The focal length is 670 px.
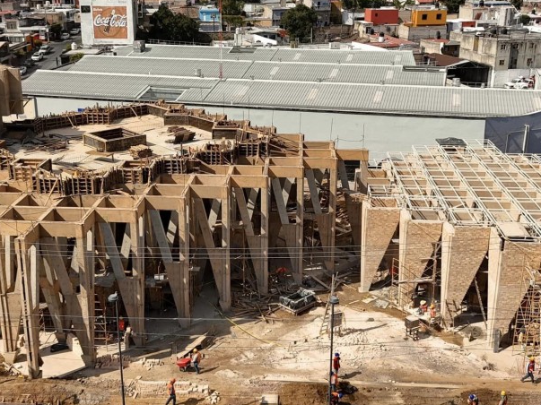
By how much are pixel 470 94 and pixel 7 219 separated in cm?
4142

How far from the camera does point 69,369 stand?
1171 inches

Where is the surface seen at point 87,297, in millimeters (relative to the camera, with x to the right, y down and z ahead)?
(-8180, 4232, 29612)

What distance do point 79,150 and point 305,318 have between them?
60.2ft

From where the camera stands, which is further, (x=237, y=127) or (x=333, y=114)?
(x=333, y=114)

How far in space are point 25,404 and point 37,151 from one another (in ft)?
63.2

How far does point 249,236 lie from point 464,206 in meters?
11.7

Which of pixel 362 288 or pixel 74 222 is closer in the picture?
pixel 74 222

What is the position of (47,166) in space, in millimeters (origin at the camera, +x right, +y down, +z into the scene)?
(-12407, -2017, 36576)

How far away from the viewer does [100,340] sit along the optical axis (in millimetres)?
32078

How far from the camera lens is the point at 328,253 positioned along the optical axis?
40.8m

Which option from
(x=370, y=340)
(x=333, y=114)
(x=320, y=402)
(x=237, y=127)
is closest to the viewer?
(x=320, y=402)

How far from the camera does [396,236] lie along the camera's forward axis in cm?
3921

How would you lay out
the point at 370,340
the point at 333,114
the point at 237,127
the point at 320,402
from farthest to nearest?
1. the point at 333,114
2. the point at 237,127
3. the point at 370,340
4. the point at 320,402

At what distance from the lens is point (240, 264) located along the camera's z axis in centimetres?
3866

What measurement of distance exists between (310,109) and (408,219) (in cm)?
2416

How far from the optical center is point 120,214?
30.7 meters

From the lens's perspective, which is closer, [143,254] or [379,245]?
[143,254]

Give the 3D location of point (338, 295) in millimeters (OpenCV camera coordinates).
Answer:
(3773, 5151, 37444)

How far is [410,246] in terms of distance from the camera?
35182 mm

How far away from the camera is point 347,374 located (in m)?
30.1

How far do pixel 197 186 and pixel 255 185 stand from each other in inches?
133

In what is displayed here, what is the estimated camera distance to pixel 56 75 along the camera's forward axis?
6750cm
